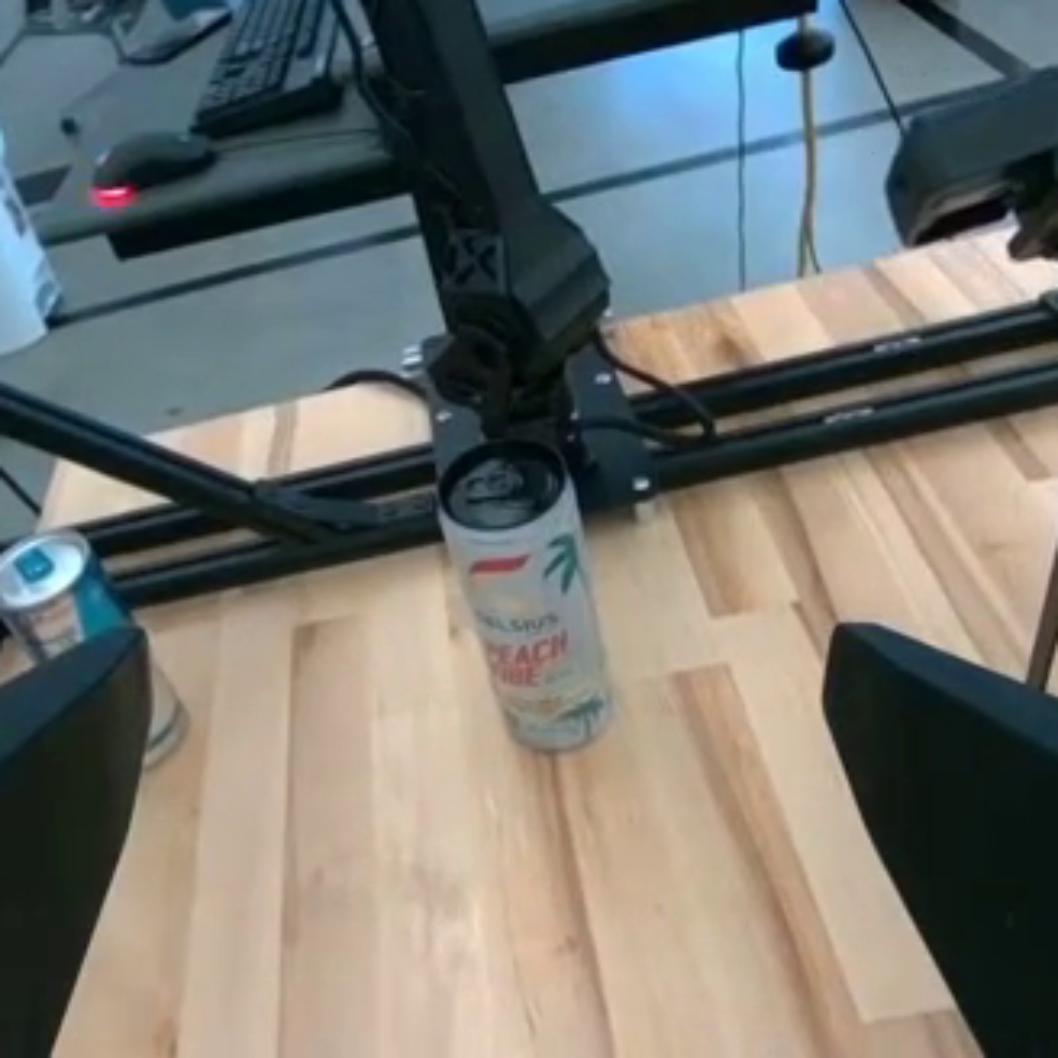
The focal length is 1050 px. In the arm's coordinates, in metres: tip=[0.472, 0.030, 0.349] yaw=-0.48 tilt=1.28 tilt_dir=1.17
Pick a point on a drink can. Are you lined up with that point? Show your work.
Drink can: pixel (46, 578)
Where the gripper would land if it went straight down: below the picture
Error right in the picture ~ -0.237 m
Error up in the picture ~ 0.286 m
Picture right, in the arm's axes = (cos(yaw), sin(yaw)) = (cos(-0.48), sin(-0.48)) = (0.887, -0.462)
Picture up, in the arm's axes = (-sin(yaw), cos(yaw)) = (0.462, 0.887)
Move = error right * picture right + error up * picture up = -0.237 * (0.887, -0.462) + 0.286 * (0.462, 0.887) = (-0.078, 0.363) m
Target = tip + move = (0.472, 0.030) + (-0.078, 0.363) = (0.394, 0.393) m
Distance to move = sqrt((-0.078)**2 + 0.363**2) = 0.371 m
Lined up (within 0.02 m)? 0.371 >= 0.02, so no
